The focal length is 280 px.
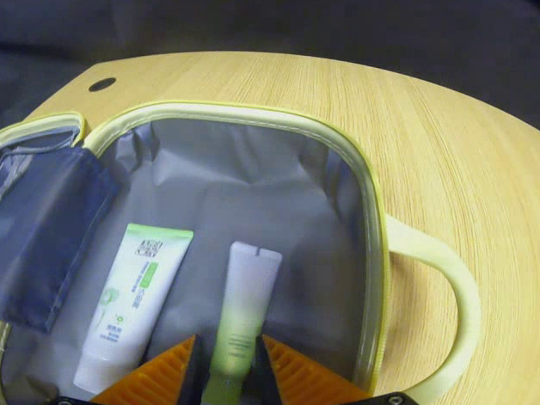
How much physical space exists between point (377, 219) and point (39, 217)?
209 millimetres

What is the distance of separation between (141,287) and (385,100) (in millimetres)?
401

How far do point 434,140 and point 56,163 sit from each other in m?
0.403

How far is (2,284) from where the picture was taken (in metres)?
0.107

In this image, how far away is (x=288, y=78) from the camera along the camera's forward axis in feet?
1.289

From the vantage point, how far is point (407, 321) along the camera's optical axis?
18.1 centimetres

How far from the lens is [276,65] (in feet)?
1.386

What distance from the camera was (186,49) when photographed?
0.515 meters

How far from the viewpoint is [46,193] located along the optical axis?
0.152 metres

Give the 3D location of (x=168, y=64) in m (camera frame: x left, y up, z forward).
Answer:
(0.172, 0.304, 0.453)

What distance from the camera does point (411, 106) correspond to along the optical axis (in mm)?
362

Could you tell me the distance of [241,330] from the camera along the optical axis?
15.1 centimetres

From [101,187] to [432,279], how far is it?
0.286 metres

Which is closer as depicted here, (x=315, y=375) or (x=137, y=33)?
(x=315, y=375)

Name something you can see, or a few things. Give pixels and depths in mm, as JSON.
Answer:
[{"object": "white tube", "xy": [131, 298], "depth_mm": 157}, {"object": "open suitcase", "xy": [372, 209], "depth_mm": 158}, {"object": "pale green tube", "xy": [242, 312], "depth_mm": 158}]

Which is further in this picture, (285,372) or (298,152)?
(298,152)

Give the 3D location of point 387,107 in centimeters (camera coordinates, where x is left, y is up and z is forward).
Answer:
(-16.6, 15.2, 35.3)
